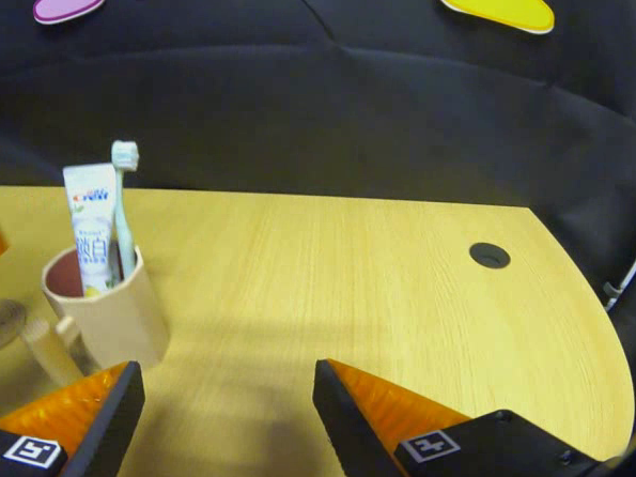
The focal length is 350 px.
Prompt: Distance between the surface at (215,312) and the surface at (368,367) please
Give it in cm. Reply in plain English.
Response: Close to 14.2 centimetres.

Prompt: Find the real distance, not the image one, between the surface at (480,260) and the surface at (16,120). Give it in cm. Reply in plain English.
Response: I'd say 73.2 centimetres.

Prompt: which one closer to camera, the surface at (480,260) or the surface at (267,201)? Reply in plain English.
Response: The surface at (480,260), I think.

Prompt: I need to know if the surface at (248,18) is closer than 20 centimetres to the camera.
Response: No

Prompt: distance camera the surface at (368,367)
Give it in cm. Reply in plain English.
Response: The depth is 24.7 centimetres.

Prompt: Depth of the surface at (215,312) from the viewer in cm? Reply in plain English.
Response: The surface at (215,312) sits about 28.8 centimetres away.

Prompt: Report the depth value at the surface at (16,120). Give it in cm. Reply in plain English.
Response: 38.1 centimetres or so.

